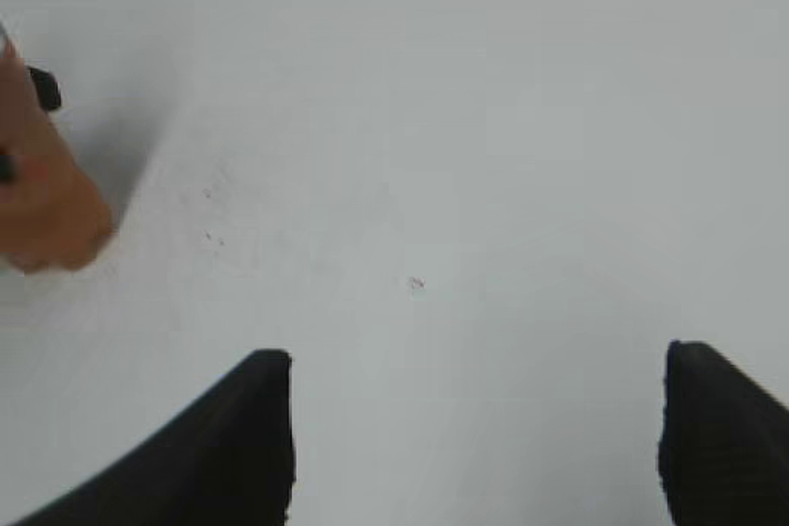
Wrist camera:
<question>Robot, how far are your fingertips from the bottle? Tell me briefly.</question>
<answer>Right now, the bottle is 38.2cm from the gripper tips.</answer>
